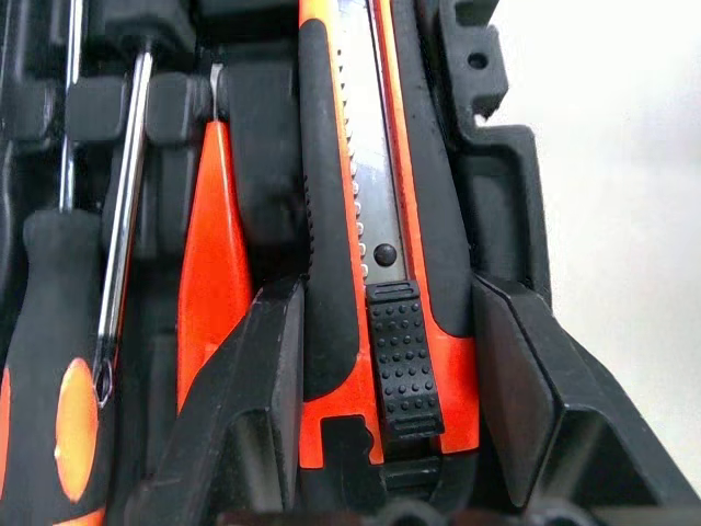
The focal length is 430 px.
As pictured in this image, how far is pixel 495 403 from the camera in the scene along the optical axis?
0.280 ft

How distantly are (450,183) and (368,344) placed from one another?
4.2 centimetres

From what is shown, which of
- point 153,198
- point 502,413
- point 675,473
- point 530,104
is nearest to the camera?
point 675,473

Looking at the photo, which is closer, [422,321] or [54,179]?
[422,321]

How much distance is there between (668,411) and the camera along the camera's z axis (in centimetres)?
10.8

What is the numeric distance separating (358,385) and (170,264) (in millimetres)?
54

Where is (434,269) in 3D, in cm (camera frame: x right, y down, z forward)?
(1.9, 0.1, 9.5)

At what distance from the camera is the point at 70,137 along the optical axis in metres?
0.109

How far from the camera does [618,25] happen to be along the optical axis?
0.132 metres

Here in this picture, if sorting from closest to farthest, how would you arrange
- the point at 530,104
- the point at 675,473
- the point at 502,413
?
the point at 675,473
the point at 502,413
the point at 530,104

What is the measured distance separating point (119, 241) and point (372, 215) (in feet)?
0.194

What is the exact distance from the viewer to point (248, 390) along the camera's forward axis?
6.4 cm

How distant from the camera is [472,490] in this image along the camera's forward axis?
0.090 meters

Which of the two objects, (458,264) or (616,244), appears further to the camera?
(616,244)

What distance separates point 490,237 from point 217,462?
0.241ft

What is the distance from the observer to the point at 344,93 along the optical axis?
106mm

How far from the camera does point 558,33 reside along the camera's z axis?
13.3 centimetres

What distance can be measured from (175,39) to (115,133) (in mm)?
31

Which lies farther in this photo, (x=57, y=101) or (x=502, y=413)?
(x=57, y=101)

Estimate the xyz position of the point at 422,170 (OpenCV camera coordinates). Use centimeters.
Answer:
(1.7, -2.2, 10.1)

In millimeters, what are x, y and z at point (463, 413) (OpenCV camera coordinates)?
(25, 32, 92)

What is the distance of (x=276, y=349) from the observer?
7.5 centimetres

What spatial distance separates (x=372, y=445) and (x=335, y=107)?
0.254 feet
